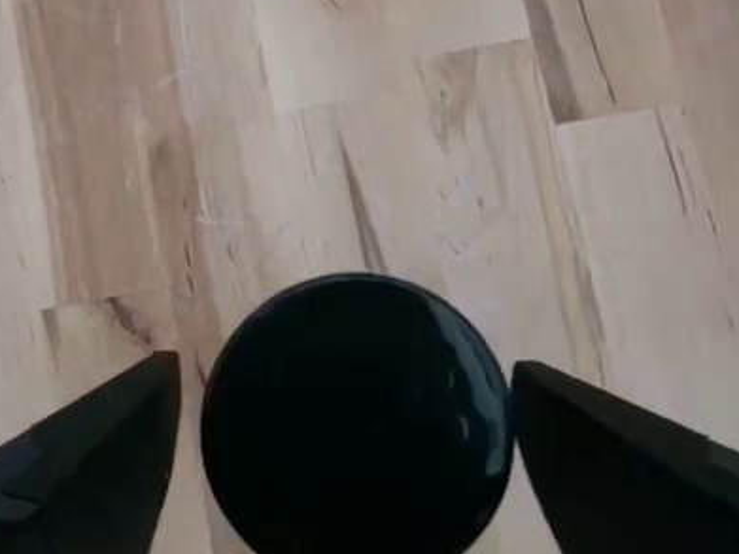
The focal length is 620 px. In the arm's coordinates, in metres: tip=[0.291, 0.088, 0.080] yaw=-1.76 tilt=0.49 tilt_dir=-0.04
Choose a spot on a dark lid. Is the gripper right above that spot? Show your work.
Dark lid: pixel (356, 430)
Going straight down, the gripper lands at: (349, 382)
Error right in the image: about 0.000 m
Error up in the image: about -0.006 m
Image right, in the arm's axes = (cos(yaw), sin(yaw)) = (cos(-1.76), sin(-1.76)) = (-0.188, -0.982)
Image up, in the arm's axes = (-sin(yaw), cos(yaw)) = (0.982, -0.188)
Move = error right * image right + error up * image up = 0.000 * (-0.188, -0.982) + (-0.006) * (0.982, -0.188) = (-0.006, 0.001) m
Goal = tip + move = (0.291, 0.088) + (-0.006, 0.001) = (0.285, 0.089) m
Distance to move = sqrt((-0.006)^2 + 0.001^2) = 0.006 m
Lined up (within 0.02 m)? 0.006 < 0.02, so yes
